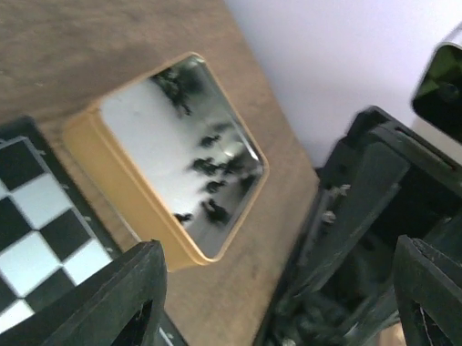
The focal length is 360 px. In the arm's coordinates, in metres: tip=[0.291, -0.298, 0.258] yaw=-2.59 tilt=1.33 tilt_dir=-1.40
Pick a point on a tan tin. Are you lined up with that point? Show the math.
Tan tin: pixel (78, 147)
Where the gripper would land if lowered straight down: left of the image
Error right in the image ≈ 0.027 m
Error up in the image ≈ 0.153 m
Image right, in the arm's axes = (cos(yaw), sin(yaw)) = (cos(-2.59), sin(-2.59)) = (-0.852, -0.524)
Image up, in the arm's axes = (-sin(yaw), cos(yaw)) = (0.524, -0.852)
Move = error right · image right + error up · image up = 0.027 · (-0.852, -0.524) + 0.153 · (0.524, -0.852) = (0.057, -0.145) m
New position = tip + move = (0.291, -0.298) + (0.057, -0.145) = (0.348, -0.443) m
Length of the move = √(0.057² + (-0.145)²) = 0.156 m
Lined up (within 0.02 m)? 0.156 ≥ 0.02, so no
